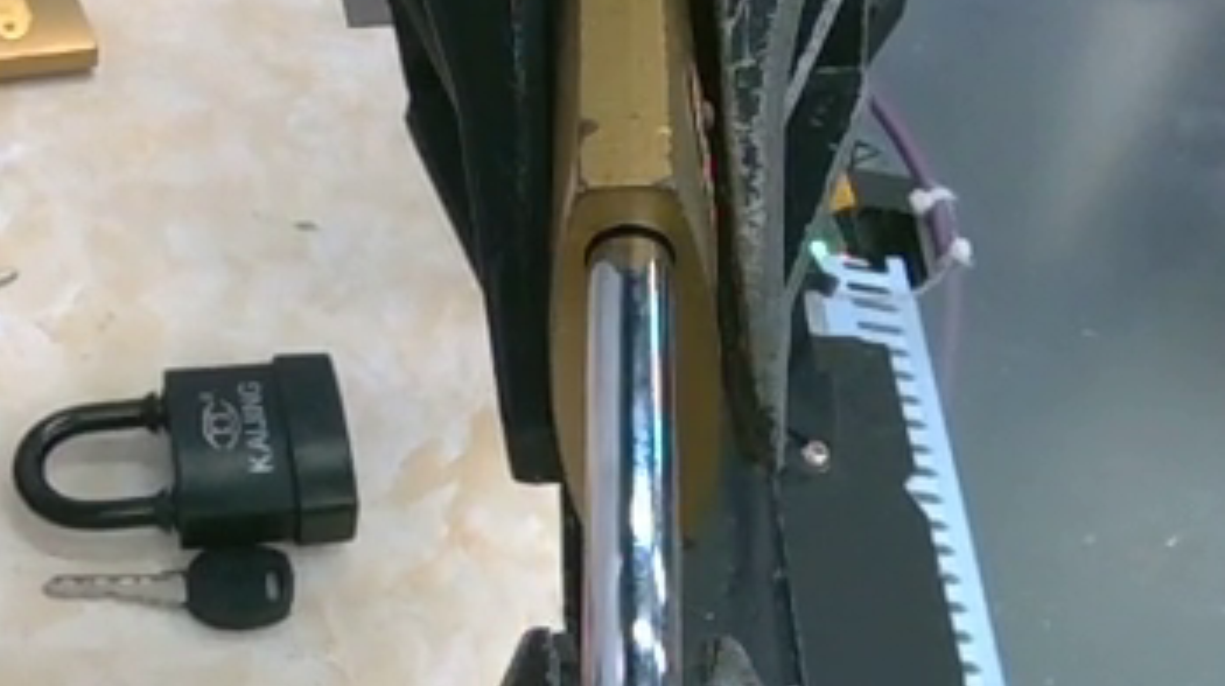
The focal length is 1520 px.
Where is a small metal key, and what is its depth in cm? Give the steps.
Location: (232, 582)
Opposite edges: (43, 588), (292, 588)
Apparent span = 292 - 43 = 249 px
Real span ≈ 6.4 cm
Depth = focal length · real span / apparent span = 1520 · 6.4 / 249 = 39.1 cm
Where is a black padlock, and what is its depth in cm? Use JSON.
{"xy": [253, 421], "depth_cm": 41.7}
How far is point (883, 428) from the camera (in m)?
0.510
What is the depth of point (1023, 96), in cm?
66.4
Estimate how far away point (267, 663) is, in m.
0.402
